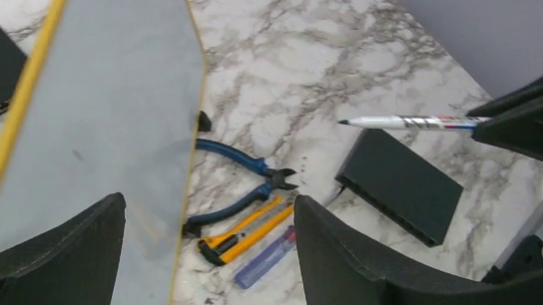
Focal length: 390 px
**If the robot exchanged the positions of the marker at pixel (433, 124) and the pliers at pixel (275, 176), would the pliers at pixel (275, 176) appear on the right or left of the marker at pixel (433, 124)?
A) left
B) right**
B) right

**If the image centre were the origin and the x-axis pointed right, would the marker at pixel (433, 124)'s x value be positive or negative?
A) positive
B) negative**
A) positive

**With y growing downward, would a filter keeping objects whose y is smaller than the y of the pliers at pixel (275, 176) keep the marker at pixel (433, 124)?
A) yes
B) no**
A) yes

**If this were one lens of a stereo pair, which would show the larger disparity between left and right images: the pliers at pixel (275, 176) or the marker at pixel (433, 124)?
A) the pliers
B) the marker**
B) the marker

**In top-left-origin pixel coordinates, is the y of the pliers at pixel (275, 176) minus the y of the marker at pixel (433, 124) positive or negative?
A) negative
B) positive**
B) positive

